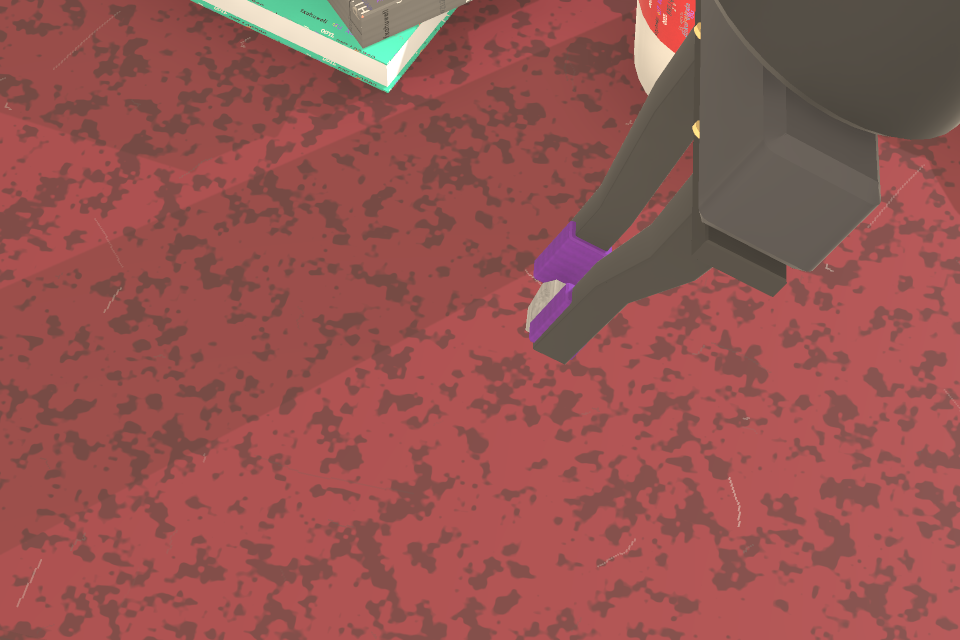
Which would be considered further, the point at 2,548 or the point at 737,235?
the point at 2,548

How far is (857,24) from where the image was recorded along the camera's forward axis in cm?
58.8

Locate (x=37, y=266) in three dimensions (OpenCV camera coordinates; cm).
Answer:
(-17.4, -2.1, 114.4)

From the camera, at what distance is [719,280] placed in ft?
3.737

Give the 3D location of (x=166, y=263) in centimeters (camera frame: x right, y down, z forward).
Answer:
(-12.4, -2.2, 114.5)

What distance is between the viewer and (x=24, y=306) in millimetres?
1133

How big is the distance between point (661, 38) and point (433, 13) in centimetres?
9.9

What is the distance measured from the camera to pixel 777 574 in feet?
3.485

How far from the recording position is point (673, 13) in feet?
3.732

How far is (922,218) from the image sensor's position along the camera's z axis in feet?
3.795

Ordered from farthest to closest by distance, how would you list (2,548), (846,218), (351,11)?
1. (351,11)
2. (2,548)
3. (846,218)

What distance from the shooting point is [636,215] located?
0.690 metres

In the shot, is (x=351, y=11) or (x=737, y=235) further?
(x=351, y=11)

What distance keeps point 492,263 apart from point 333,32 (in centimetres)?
12.4

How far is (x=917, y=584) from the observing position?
1060mm

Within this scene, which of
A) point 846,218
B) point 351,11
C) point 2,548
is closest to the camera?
point 846,218

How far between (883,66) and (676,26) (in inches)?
21.73

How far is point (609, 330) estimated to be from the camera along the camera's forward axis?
112.5cm

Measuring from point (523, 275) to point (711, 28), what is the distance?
498mm

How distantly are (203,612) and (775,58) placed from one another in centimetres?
50.8

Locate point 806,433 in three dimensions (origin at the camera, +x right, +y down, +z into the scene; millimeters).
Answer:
(124, 43, 1098)

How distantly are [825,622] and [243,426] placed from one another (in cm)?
23.1
